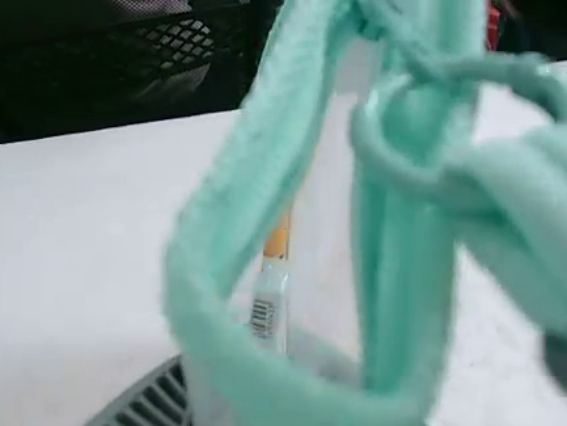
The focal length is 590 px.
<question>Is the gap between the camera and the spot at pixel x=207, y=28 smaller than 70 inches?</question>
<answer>yes</answer>
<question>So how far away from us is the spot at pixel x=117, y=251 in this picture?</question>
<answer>15.0 inches</answer>
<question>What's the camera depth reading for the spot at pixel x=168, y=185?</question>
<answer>17.2 inches</answer>
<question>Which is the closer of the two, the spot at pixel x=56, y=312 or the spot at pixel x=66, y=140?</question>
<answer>the spot at pixel x=56, y=312</answer>
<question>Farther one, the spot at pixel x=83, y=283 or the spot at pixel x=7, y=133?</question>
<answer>the spot at pixel x=7, y=133</answer>
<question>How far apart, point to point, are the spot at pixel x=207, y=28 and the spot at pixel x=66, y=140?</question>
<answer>13.6 inches</answer>
